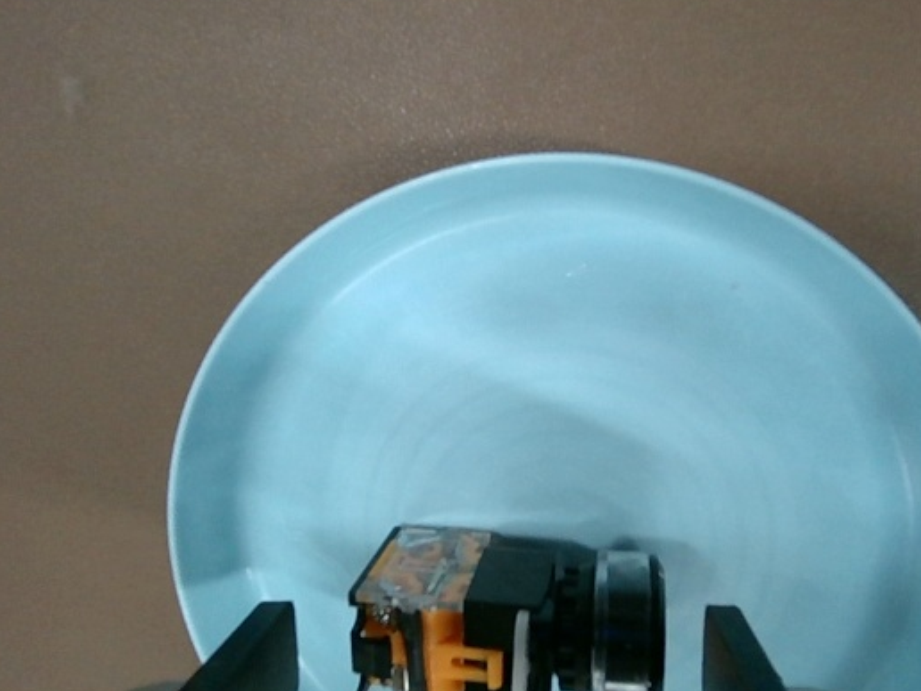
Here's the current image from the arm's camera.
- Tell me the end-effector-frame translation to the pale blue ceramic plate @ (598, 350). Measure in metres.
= 0.023 right, then 0.069 up, then 0.003 back
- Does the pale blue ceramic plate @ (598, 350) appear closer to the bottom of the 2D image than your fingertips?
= no
